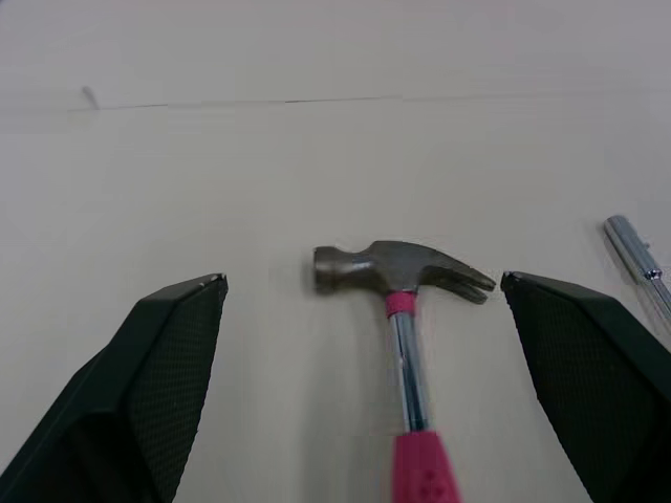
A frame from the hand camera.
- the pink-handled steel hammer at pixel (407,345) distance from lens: 16.0 centimeters
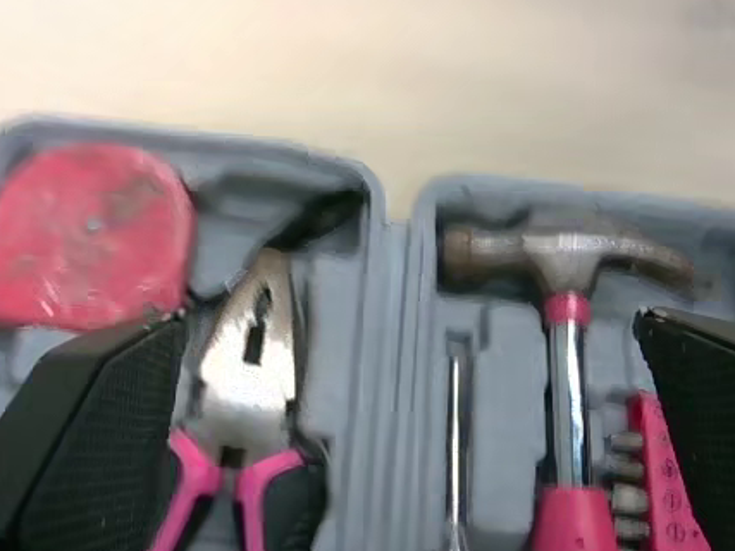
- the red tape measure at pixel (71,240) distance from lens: 18.8 centimeters
